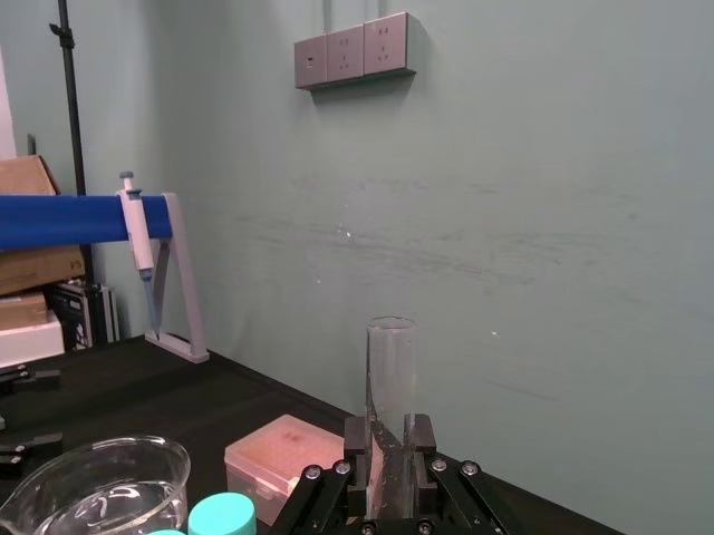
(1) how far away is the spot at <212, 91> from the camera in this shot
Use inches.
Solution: 43.9
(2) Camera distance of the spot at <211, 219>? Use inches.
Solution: 47.2
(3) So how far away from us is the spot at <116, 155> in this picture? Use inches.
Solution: 58.8
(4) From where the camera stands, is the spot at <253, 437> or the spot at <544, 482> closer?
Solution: spot at <253, 437>
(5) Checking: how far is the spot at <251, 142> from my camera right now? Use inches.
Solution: 41.2
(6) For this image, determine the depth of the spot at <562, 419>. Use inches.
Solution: 27.1
